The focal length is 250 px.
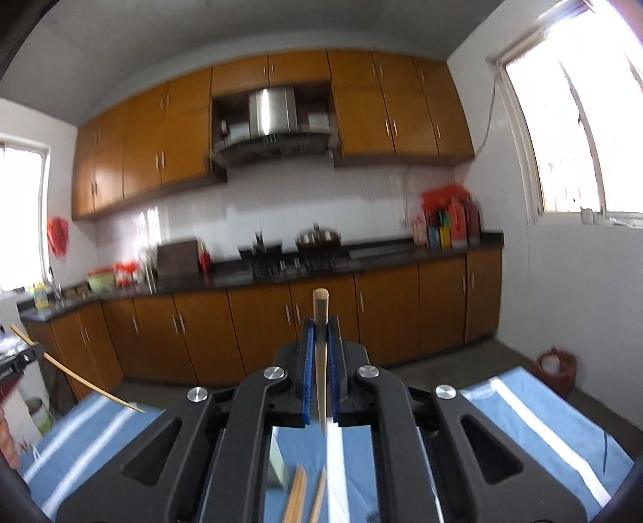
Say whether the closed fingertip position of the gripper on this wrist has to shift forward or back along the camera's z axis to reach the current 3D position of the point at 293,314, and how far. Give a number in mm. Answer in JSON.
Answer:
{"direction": "forward", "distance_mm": 1305}

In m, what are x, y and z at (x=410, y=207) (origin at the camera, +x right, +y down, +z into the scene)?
(0.755, -0.457, 1.984)

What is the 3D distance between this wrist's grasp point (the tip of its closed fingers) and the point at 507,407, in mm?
518

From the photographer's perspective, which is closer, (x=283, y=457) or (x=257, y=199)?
(x=283, y=457)

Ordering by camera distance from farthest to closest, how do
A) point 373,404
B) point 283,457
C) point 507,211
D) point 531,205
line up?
1. point 507,211
2. point 531,205
3. point 283,457
4. point 373,404

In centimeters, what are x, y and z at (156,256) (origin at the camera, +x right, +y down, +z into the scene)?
(-142.6, -3.8, 181.3)

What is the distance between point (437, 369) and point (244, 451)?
1.753 metres

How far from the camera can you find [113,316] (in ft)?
4.403

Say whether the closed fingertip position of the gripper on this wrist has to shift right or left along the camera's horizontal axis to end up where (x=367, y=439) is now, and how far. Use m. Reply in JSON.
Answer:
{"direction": "right", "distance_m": 0.084}

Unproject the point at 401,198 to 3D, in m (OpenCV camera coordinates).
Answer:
(0.674, -0.524, 1.972)

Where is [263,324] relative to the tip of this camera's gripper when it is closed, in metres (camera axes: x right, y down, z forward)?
(-0.349, 0.341, 1.297)

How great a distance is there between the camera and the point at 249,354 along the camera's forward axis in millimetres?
1443

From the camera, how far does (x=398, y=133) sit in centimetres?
155.1

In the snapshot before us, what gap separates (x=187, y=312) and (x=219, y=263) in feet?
2.004

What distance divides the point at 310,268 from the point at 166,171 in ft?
4.137

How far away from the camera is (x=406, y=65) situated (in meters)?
1.480

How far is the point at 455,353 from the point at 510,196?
3.983 feet

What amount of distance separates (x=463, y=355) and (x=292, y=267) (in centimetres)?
139.7

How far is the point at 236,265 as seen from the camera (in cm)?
191.1

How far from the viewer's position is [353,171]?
1927mm

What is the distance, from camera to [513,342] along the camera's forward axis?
138.0 cm

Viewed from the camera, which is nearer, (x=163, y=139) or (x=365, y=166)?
(x=163, y=139)

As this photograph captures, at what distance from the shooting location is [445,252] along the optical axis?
1543 millimetres

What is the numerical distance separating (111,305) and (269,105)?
188.8cm

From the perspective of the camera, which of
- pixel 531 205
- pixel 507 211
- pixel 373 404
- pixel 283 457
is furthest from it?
pixel 507 211

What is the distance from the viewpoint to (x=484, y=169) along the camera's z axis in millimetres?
1540

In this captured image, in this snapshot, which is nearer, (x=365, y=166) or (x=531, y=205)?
(x=531, y=205)
